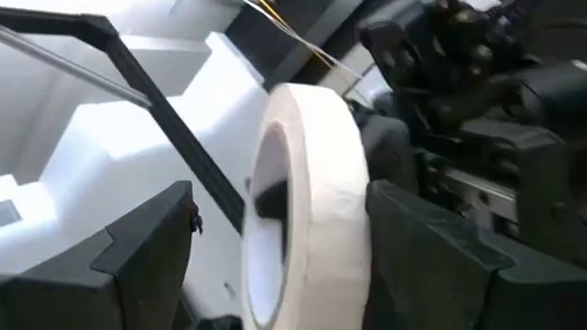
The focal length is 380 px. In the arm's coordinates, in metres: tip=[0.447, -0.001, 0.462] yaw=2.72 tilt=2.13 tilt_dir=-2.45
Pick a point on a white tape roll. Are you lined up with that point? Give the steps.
White tape roll: at (306, 274)
Where the gripper would land, going straight down: (318, 240)
Gap right in the picture ~ -0.008 m
Gap up in the picture ~ 0.003 m
Picture right, in the arm's axes = (cos(yaw), sin(yaw)) = (cos(2.72), sin(2.72)) = (-0.912, 0.409)
Picture up, in the arm's axes = (-sin(yaw), cos(yaw)) = (-0.409, -0.912)
Move = gap right * picture right + gap up * picture up = -0.008 * (-0.912, 0.409) + 0.003 * (-0.409, -0.912) = (0.006, -0.006) m
New position = tip + move = (0.447, -0.001) + (0.006, -0.006) = (0.453, -0.007) m
Distance to move = sqrt(0.006**2 + (-0.006)**2) = 0.008 m
Lined up (within 0.02 m)? 0.008 < 0.02, so yes
